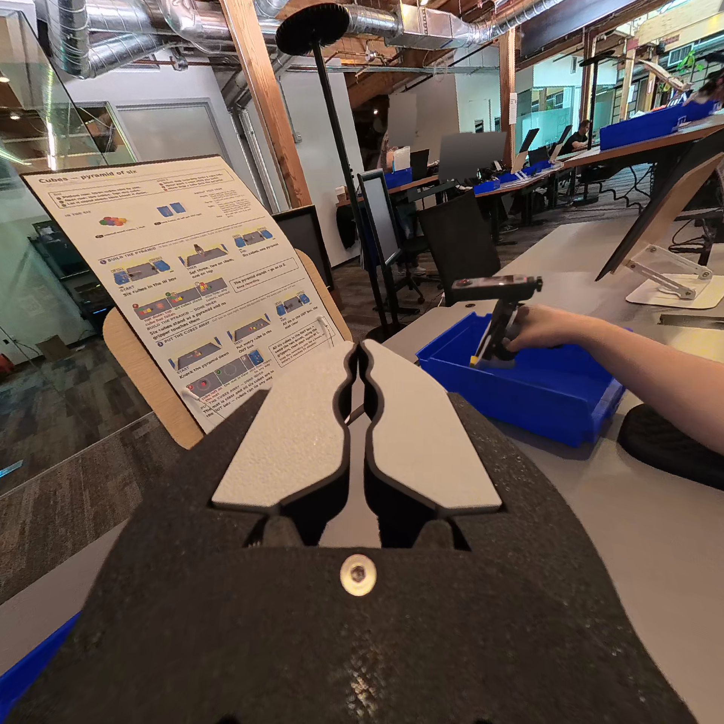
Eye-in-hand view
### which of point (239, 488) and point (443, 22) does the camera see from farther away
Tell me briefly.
Point (443, 22) lies farther out.

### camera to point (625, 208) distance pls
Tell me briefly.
That's 4.10m.

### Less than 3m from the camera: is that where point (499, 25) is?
no

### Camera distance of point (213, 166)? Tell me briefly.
I'd say 0.55m.

